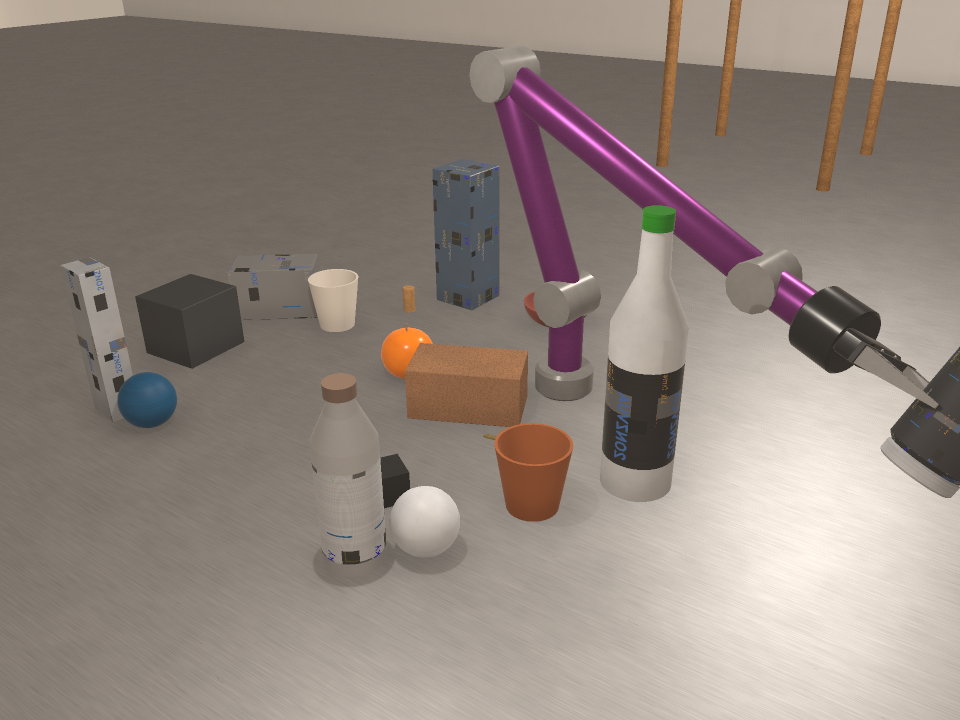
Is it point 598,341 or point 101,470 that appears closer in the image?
point 101,470

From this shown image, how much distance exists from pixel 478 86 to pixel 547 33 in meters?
3.030

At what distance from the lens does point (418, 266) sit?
1507 millimetres

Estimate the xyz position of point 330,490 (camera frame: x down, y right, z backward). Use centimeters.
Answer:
(11.4, -13.1, -75.8)

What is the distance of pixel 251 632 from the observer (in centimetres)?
74.1

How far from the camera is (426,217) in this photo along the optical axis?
1.751 m

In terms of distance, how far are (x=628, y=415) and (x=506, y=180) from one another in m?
1.226

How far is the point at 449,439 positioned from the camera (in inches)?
39.76

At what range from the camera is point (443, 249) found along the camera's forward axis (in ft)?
4.348

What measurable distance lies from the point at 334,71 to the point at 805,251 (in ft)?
7.767

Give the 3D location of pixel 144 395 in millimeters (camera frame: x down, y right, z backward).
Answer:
(41, -387, -1000)

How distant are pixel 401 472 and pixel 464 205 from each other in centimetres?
51.5

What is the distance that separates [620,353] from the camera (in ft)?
2.747

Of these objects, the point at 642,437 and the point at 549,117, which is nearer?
the point at 642,437

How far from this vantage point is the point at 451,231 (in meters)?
1.301

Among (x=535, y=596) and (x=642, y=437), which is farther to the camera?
(x=642, y=437)

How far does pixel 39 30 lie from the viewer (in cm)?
472.8

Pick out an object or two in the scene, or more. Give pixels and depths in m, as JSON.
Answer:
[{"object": "cylinder", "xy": [409, 298], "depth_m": 1.321}, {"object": "box", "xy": [274, 285], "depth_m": 1.290}]
